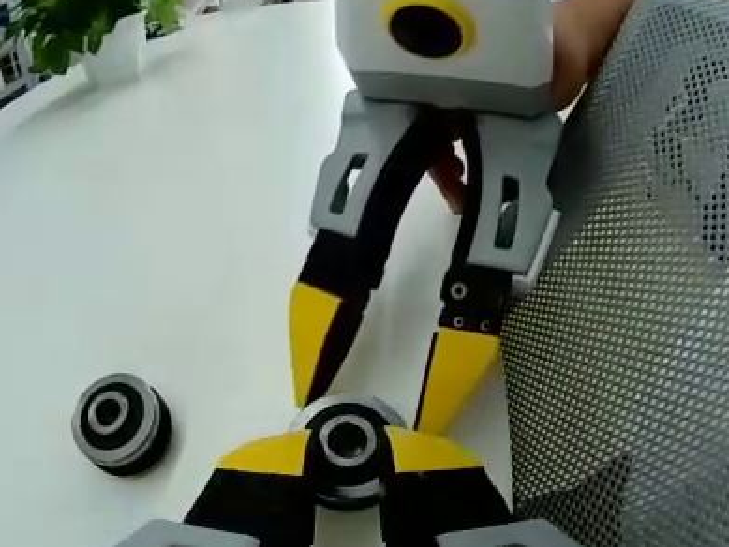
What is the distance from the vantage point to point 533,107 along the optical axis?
12.4 cm

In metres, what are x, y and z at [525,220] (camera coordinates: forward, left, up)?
(0.127, -0.055, 0.018)

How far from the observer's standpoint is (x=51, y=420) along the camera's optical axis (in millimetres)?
141

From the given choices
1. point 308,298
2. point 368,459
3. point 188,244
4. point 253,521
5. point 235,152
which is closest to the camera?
point 253,521

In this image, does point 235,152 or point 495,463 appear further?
point 235,152

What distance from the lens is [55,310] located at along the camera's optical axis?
0.19 m

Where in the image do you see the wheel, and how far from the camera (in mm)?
(343, 441), 132 mm

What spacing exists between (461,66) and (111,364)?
20.2cm

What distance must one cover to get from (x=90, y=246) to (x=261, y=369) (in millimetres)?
173

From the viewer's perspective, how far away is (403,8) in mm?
98

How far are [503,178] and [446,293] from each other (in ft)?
0.15

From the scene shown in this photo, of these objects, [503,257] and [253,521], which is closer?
[253,521]

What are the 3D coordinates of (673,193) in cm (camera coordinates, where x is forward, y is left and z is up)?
(12.8, -13.0, 3.2)

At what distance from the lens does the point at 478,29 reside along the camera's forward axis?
3.88 inches

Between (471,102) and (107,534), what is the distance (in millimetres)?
219

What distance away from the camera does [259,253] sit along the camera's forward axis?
225 mm

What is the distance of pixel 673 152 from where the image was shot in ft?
0.42

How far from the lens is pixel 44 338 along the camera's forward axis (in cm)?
17.6
